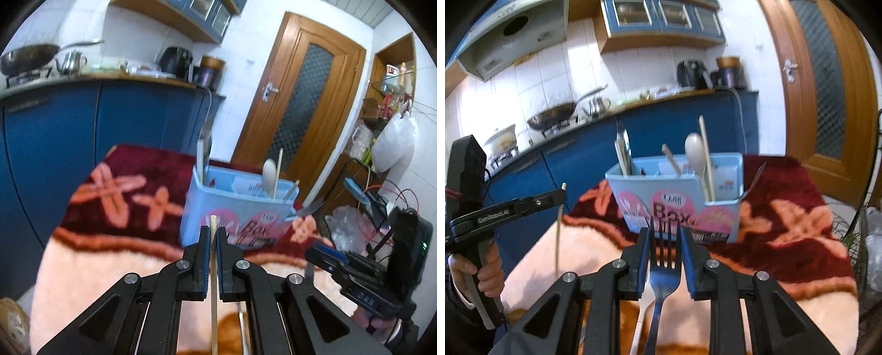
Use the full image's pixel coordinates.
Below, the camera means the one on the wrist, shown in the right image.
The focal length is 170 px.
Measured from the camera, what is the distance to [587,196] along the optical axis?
42.3cm

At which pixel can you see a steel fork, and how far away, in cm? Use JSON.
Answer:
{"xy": [663, 276], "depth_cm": 11.4}

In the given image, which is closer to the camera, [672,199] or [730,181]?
[672,199]

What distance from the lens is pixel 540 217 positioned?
25.93 inches

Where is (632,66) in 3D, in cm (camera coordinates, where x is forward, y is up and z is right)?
(106.0, 99.3, -25.3)

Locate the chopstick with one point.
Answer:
(557, 240)

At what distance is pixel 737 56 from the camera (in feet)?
3.212

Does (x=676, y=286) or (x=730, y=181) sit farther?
(x=730, y=181)

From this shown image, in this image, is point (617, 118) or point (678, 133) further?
point (678, 133)

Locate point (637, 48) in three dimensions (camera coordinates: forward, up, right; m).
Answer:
(1.011, 1.164, -0.220)

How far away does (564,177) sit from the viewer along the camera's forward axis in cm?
68.5

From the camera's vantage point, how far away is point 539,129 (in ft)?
2.249

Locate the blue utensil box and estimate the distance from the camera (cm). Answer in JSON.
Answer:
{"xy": [680, 196], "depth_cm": 19.9}

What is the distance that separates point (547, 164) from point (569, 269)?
0.598 meters

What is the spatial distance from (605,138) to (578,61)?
810mm

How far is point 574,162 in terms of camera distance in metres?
0.687

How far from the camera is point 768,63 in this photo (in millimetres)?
879

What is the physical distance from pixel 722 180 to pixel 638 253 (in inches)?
7.06

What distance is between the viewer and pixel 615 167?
26.9 cm

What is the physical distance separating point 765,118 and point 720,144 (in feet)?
2.012
